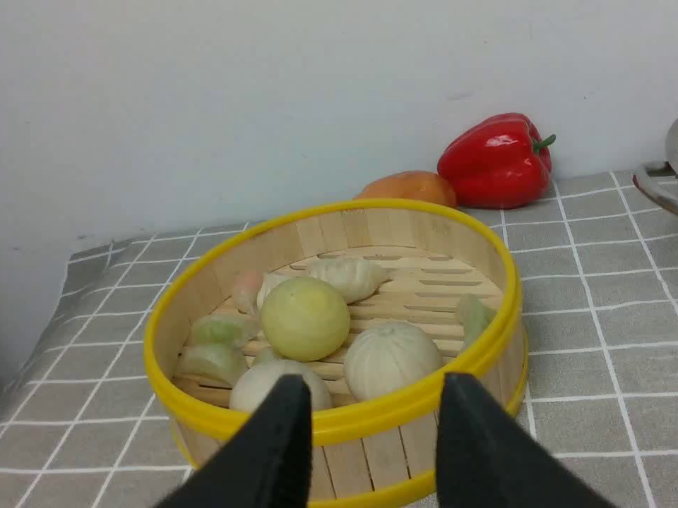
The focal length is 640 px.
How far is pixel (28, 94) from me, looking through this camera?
Around 584 millimetres

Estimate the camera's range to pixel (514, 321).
Around 315 millimetres

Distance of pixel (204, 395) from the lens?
Around 366 millimetres

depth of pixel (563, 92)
Around 536 millimetres

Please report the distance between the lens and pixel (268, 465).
Around 83 millimetres

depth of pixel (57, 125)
Around 597 millimetres

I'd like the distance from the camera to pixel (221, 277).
Around 444 millimetres

